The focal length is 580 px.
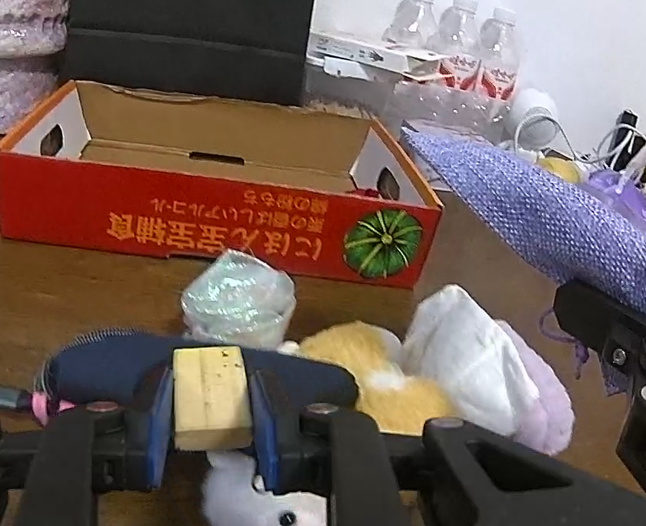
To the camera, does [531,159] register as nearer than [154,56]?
No

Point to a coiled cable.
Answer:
(3, 396)

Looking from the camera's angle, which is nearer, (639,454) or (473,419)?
(639,454)

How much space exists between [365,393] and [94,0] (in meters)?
0.49

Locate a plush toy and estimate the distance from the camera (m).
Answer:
(407, 383), 0.254 m

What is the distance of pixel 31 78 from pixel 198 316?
416 millimetres

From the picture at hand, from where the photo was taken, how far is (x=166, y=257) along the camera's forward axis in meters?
0.41

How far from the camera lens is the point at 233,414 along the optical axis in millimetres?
139

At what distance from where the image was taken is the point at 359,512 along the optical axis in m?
0.07

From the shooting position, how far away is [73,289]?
1.157 feet

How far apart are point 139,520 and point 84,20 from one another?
1.637ft

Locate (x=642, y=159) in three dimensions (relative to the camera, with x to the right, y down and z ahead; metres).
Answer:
(0.374, -0.112, 0.581)

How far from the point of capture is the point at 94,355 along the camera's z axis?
0.803 ft

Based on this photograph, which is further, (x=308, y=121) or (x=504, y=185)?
(x=308, y=121)

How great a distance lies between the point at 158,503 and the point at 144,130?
0.44 metres

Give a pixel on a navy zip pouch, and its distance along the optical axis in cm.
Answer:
[115, 370], 22.9 cm

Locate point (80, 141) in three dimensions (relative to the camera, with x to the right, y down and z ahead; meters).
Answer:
(-0.246, -0.125, 0.541)

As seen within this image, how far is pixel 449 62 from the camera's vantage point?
0.69m

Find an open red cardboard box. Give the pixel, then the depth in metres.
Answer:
(217, 220), 0.395 metres

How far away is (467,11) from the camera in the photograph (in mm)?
680

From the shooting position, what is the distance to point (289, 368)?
232mm

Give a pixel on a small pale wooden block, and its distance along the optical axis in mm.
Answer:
(209, 396), 143 mm
